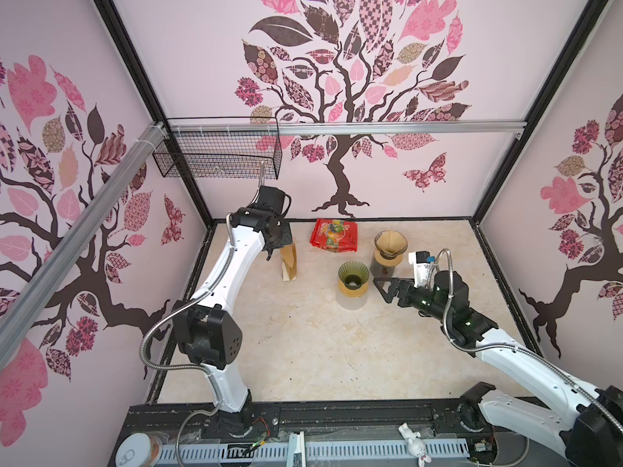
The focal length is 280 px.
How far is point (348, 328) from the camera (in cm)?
92.6
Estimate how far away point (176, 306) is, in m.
0.46
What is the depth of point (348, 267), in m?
0.92
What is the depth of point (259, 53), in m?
0.79
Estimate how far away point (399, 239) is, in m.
0.96
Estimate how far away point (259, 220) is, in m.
0.58
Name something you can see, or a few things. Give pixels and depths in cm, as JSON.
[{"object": "brown paper coffee filter", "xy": [391, 241], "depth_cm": 97.8}, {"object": "wooden dripper ring stand", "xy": [381, 260], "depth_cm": 96.7}, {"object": "white toy figure", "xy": [414, 439], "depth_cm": 70.4}, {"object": "red snack bag", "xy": [331, 235], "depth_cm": 111.7}, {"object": "black wire basket", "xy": [206, 148], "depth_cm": 96.9}]
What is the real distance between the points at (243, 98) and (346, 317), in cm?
77.1
